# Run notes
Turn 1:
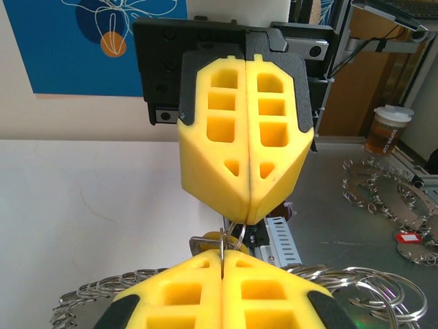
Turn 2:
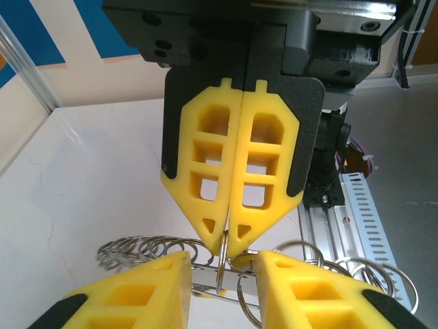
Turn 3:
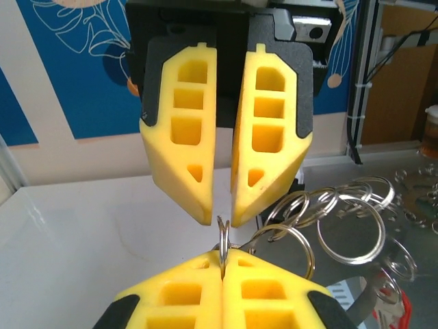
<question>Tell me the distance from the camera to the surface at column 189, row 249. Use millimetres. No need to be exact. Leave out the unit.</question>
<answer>542</answer>
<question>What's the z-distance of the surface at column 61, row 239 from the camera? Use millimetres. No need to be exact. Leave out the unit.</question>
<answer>609</answer>
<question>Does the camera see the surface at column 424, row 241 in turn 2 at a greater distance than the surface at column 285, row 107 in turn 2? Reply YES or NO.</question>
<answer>YES</answer>
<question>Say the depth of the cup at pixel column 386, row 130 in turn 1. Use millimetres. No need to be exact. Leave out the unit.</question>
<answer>765</answer>
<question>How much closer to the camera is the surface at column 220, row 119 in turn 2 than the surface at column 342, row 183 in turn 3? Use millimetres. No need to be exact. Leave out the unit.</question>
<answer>569</answer>
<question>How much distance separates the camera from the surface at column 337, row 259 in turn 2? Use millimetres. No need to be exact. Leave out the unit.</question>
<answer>410</answer>
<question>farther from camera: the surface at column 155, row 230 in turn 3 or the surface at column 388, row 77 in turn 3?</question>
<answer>surface at column 388, row 77 in turn 3</answer>
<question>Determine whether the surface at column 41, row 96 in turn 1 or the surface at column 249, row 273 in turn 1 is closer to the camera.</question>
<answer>surface at column 249, row 273 in turn 1</answer>
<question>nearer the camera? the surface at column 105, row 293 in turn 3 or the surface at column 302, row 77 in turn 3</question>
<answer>surface at column 302, row 77 in turn 3</answer>
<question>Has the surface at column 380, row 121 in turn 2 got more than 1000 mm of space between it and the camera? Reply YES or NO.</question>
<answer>NO</answer>
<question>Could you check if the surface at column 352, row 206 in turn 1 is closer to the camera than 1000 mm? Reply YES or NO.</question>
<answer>YES</answer>
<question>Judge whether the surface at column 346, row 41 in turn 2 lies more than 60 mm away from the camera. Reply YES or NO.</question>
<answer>YES</answer>
